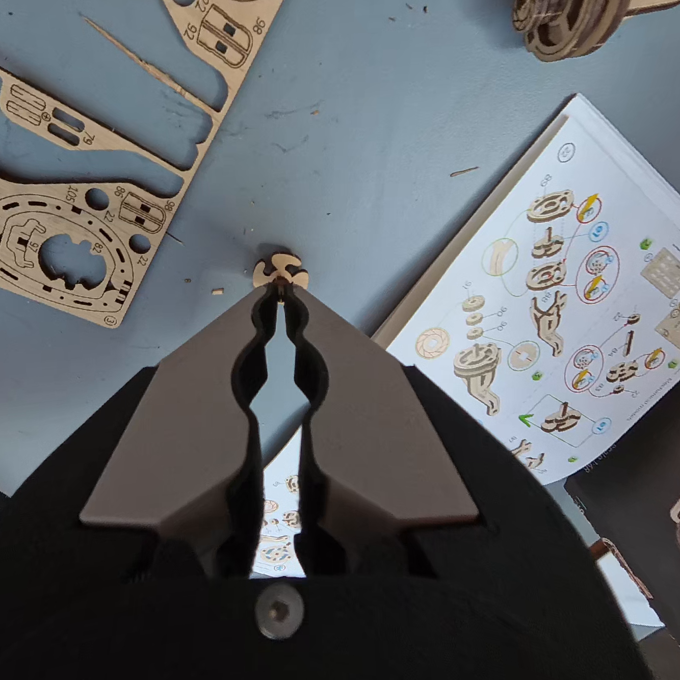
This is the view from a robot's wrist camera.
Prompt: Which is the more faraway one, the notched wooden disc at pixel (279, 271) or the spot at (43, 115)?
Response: The notched wooden disc at pixel (279, 271) is deeper.

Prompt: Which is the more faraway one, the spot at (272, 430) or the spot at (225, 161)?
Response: The spot at (272, 430) is deeper.

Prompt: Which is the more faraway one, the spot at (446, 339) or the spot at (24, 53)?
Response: The spot at (446, 339) is deeper.

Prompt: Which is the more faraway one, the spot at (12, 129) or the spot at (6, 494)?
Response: The spot at (6, 494) is deeper.

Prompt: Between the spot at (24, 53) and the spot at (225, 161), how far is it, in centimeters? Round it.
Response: ~6 centimetres

